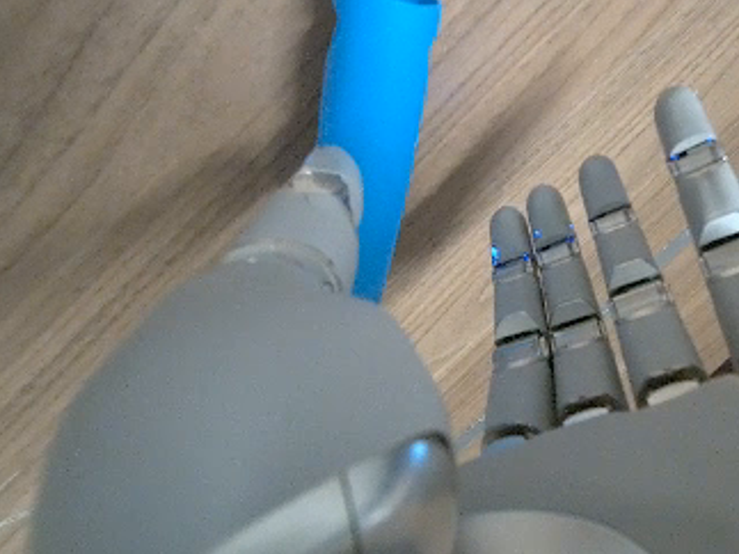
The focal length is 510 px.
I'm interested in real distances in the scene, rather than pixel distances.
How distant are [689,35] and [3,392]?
0.318 meters

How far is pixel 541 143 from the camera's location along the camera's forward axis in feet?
0.747

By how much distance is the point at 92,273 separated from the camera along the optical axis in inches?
8.13

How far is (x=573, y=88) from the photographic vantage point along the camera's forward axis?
0.217m

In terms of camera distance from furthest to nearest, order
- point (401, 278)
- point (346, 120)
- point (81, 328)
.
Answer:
point (401, 278)
point (81, 328)
point (346, 120)

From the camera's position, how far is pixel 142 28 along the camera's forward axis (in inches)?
6.58

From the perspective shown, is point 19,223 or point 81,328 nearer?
point 19,223

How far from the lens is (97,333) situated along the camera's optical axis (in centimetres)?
22.1

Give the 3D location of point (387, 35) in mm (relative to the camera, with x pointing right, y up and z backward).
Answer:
(6, 62, -146)

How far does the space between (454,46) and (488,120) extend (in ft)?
0.112

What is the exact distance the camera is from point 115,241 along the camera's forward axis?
0.202 meters

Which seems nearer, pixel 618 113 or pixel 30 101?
pixel 30 101

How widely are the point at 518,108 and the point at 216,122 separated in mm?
118

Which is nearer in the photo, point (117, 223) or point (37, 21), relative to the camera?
point (37, 21)

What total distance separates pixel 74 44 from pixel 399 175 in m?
0.093

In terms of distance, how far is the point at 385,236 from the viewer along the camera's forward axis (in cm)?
18.3

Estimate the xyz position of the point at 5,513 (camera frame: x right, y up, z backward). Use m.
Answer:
(-0.148, -0.093, -0.259)

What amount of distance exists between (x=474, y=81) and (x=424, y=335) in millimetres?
125

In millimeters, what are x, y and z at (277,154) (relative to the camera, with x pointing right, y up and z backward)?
(-31, 41, -199)

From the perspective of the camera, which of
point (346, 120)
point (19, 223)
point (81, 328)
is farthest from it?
point (81, 328)

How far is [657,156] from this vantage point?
0.839 ft

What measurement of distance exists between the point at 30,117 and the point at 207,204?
0.166ft

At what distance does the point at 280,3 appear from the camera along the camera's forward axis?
0.172 metres
